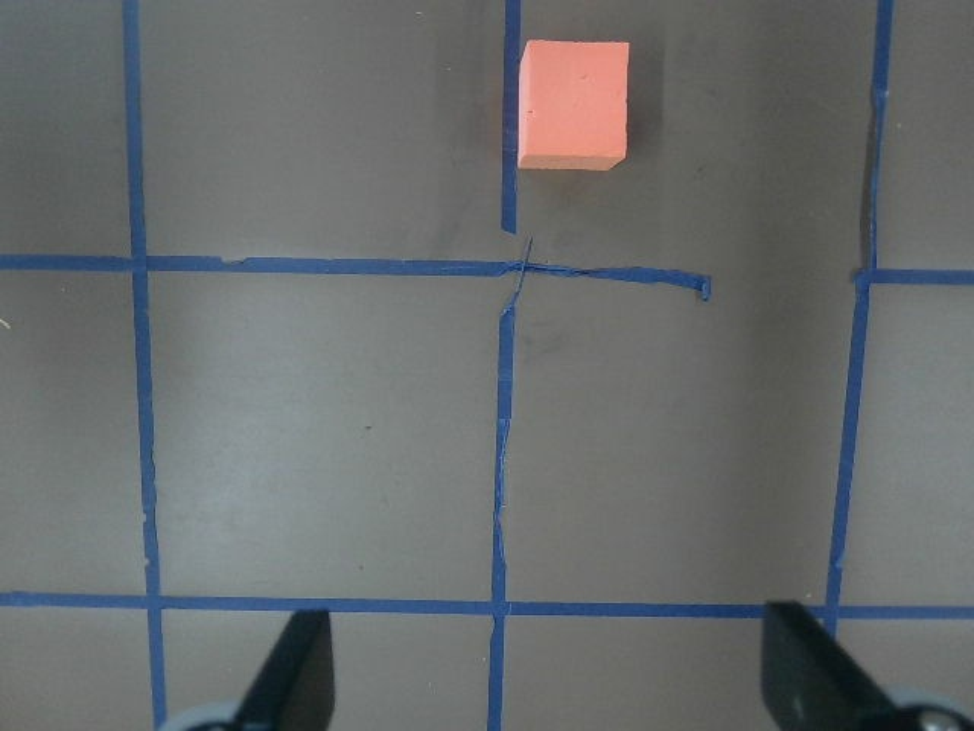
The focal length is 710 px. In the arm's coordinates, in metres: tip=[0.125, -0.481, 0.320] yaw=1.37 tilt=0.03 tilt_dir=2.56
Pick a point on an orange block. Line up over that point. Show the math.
Orange block: at (572, 82)
Where the gripper would land: (506, 417)
Gap right in the picture ≈ 0.039 m
Gap up in the picture ≈ 0.198 m
Picture right, in the arm's axes = (cos(yaw), sin(yaw)) = (cos(1.37), sin(1.37)) = (0.199, 0.980)
Picture up, in the arm's axes = (-sin(yaw), cos(yaw)) = (-0.980, 0.199)
Move = gap right × picture right + gap up × picture up = 0.039 × (0.199, 0.980) + 0.198 × (-0.980, 0.199) = (-0.186, 0.078) m
New position = tip + move = (0.125, -0.481) + (-0.186, 0.078) = (-0.061, -0.403) m
Length of the move = √((-0.186)² + 0.078²) = 0.202 m
Lined up to begin with (within 0.02 m)? 0.202 ≥ 0.02, so no
